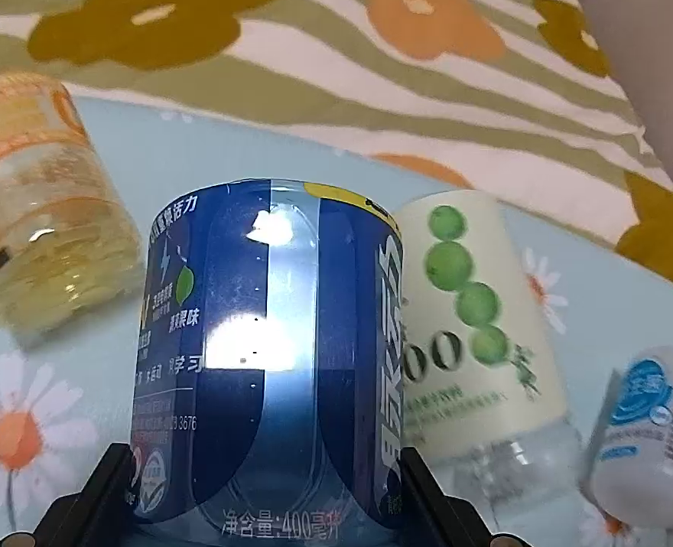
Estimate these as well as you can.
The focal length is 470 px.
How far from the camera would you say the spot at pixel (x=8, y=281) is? 4.5 inches.
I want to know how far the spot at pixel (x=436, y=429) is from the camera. 5.5 inches.
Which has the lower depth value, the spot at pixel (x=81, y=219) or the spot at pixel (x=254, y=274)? The spot at pixel (x=254, y=274).
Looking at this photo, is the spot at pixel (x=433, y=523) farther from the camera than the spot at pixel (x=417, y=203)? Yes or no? No.
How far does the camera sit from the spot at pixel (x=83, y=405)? 5.8 inches.
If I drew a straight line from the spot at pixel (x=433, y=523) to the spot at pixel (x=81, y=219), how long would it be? 4.7 inches.
